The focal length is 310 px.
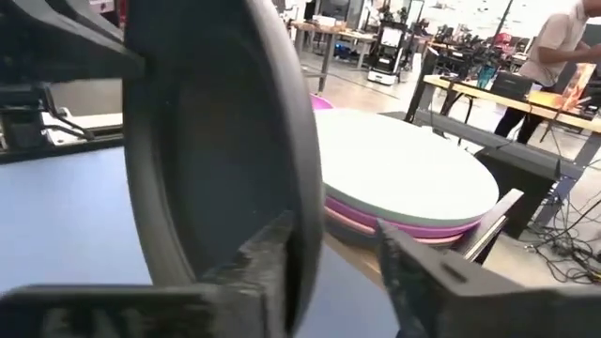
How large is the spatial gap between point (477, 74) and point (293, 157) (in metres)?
2.942

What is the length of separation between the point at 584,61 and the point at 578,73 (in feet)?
0.239

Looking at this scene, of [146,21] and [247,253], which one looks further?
[146,21]

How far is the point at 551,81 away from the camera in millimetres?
2066

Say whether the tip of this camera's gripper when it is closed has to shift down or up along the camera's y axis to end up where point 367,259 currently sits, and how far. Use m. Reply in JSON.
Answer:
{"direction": "down", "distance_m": 0.051}

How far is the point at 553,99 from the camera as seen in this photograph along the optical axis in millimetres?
2069

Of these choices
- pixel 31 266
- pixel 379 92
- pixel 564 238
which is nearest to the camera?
pixel 31 266

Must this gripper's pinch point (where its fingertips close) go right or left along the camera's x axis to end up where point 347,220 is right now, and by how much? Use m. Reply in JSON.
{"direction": "right", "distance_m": 0.022}

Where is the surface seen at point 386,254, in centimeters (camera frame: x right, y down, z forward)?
(2.5, 2.5, 9.1)

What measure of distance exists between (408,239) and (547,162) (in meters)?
2.436

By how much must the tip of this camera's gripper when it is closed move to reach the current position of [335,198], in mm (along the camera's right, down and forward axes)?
(14, 2, 110)

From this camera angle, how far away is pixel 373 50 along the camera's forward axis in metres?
4.959

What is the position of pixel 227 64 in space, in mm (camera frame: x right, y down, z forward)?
(-35, -51, 145)

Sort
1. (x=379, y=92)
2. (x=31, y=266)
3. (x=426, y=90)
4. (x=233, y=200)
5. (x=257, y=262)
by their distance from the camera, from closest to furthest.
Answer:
(x=257, y=262)
(x=233, y=200)
(x=31, y=266)
(x=426, y=90)
(x=379, y=92)

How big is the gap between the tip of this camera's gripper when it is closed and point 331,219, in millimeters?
118

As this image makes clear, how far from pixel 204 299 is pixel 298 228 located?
0.051m

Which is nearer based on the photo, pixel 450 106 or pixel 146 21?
pixel 146 21

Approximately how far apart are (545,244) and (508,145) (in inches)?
28.51

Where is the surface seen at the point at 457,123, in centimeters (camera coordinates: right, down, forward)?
(128.4, -38.6, 249.2)

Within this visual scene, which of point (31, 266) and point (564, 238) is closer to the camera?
point (31, 266)

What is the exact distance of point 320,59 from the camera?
188.00 inches

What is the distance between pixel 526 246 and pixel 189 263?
2.478 metres

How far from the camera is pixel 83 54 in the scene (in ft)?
0.583

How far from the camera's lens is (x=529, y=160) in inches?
79.41

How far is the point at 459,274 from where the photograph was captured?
0.062m

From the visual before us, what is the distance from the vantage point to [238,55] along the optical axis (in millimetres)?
135

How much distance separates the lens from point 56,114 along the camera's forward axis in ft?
1.908
